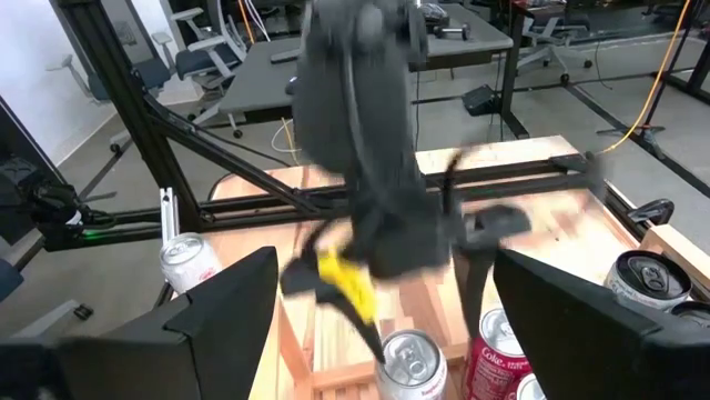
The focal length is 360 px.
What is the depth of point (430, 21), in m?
1.026
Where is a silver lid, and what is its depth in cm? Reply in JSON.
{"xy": [496, 331], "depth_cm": 32.1}
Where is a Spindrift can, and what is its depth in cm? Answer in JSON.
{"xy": [647, 278], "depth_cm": 30.9}
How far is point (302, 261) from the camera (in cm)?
26.3
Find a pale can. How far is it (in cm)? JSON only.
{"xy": [191, 265], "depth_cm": 43.9}
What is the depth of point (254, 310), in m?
0.084
